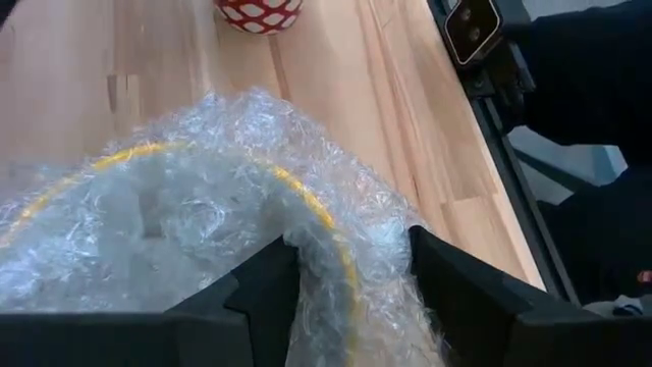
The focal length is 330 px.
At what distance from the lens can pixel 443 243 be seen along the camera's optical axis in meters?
0.091

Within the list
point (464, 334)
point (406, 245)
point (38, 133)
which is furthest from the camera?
point (38, 133)

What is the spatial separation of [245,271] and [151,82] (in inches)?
6.80

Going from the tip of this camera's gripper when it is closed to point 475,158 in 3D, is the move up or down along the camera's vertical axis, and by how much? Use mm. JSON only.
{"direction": "up", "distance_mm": 38}

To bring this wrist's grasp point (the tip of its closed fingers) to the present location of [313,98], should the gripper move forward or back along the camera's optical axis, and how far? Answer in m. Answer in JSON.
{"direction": "forward", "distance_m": 0.103}

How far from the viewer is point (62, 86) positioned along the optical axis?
186mm

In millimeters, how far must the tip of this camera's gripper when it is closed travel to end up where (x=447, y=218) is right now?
116

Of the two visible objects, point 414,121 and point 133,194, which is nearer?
point 133,194

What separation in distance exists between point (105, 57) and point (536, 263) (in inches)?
11.56

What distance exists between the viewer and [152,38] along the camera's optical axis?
0.204 metres

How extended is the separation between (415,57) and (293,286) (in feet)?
0.656

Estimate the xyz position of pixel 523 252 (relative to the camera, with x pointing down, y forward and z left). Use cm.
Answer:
(4.2, 20.8, -12.3)

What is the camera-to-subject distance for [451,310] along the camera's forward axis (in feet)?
0.253

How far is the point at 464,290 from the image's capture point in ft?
0.235

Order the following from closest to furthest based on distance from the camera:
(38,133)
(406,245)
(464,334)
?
1. (464,334)
2. (406,245)
3. (38,133)

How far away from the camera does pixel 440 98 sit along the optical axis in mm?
228

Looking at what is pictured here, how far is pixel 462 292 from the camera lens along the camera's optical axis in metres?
0.073

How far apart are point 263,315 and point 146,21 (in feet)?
0.718

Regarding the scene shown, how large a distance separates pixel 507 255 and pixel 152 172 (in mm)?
202

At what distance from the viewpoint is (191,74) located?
0.202 m

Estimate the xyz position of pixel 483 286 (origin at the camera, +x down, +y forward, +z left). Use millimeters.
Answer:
(20, 66, -31)

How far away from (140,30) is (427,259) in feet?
0.719

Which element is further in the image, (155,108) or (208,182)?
(155,108)

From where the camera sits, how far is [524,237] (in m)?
0.211

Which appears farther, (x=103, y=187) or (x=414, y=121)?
(x=414, y=121)

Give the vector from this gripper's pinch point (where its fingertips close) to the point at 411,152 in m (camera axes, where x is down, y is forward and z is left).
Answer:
(-0.041, 0.104, -0.043)

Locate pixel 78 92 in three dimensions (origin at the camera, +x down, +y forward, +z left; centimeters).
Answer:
(-5.4, 18.7, 14.3)
